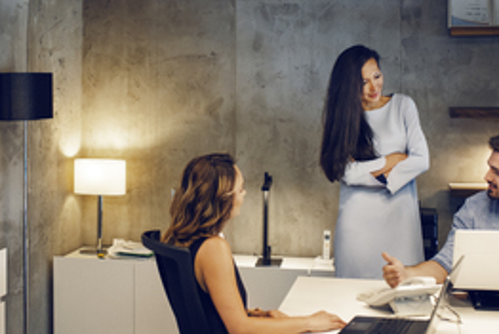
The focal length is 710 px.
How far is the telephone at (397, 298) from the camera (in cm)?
253.3
